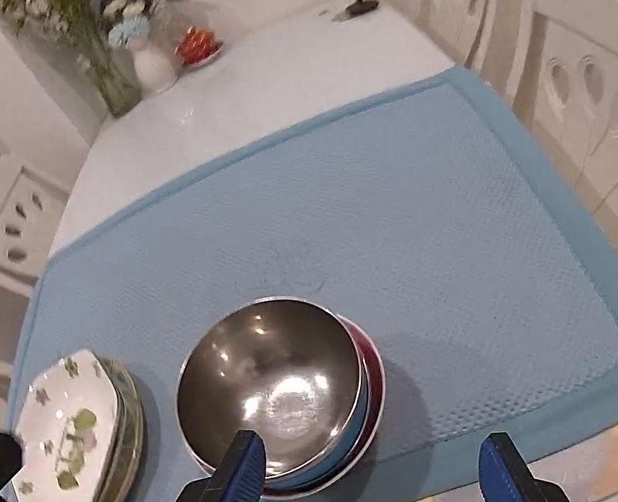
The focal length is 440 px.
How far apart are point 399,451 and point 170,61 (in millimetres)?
1021

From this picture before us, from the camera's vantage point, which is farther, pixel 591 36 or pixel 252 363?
pixel 591 36

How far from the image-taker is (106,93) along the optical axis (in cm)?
99.9

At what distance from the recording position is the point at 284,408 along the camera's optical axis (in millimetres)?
266

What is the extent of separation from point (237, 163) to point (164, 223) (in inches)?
5.07

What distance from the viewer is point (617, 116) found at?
0.395 meters

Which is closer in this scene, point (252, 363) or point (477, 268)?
point (252, 363)

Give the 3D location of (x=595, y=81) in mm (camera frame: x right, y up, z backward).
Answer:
(318, 215, -413)

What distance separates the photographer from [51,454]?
36.9 cm

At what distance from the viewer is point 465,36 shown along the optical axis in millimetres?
744

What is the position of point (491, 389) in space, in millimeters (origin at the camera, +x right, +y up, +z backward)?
(130, -97, -287)

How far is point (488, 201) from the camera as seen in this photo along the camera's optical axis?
16.10 inches

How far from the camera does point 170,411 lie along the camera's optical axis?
0.396 meters

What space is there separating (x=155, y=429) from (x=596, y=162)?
0.564 m

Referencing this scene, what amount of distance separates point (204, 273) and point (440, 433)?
12.50 inches

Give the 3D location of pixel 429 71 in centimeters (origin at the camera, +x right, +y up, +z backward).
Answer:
(17.4, 28.4, -63.1)

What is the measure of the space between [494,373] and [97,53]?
3.554ft

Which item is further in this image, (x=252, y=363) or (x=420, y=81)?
(x=420, y=81)

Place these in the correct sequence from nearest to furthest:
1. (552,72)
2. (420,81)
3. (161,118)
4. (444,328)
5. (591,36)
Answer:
(444,328) < (591,36) < (552,72) < (420,81) < (161,118)

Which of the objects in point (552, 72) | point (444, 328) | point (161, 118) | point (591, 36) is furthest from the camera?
point (161, 118)

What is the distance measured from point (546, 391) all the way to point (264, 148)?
18.76 inches

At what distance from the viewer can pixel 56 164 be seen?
38.24 inches

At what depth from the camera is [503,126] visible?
1.536 ft
